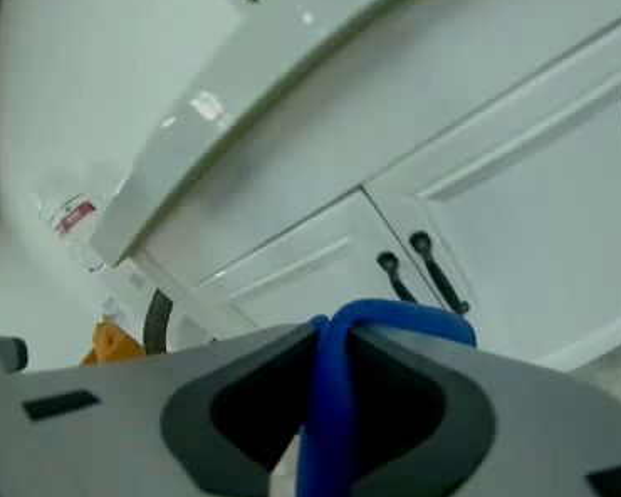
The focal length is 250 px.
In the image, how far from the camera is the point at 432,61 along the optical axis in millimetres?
133

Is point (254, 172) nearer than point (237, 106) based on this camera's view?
No

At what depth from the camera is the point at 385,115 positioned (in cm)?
16.6

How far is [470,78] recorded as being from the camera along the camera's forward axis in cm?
13.3

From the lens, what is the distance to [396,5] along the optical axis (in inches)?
4.47

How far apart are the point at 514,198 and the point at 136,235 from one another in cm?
40.1

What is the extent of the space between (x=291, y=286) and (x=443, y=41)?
0.286 metres

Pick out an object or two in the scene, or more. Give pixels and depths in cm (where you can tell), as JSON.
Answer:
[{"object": "blue cloth", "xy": [331, 450]}, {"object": "doors", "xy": [536, 198], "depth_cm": 17.6}]

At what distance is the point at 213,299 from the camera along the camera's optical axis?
36.3cm

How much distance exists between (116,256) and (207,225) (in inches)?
6.22

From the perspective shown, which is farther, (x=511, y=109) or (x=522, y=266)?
(x=522, y=266)

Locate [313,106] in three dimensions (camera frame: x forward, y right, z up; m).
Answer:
(0.174, 0.001, 0.107)

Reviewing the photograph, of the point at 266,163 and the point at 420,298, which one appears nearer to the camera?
the point at 266,163

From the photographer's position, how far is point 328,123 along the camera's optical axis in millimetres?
180

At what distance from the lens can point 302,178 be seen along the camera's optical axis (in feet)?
0.707

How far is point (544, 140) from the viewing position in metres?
0.144

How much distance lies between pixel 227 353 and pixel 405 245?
197 mm

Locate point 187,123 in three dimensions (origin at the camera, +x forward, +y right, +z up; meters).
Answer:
(0.176, -0.100, 0.095)
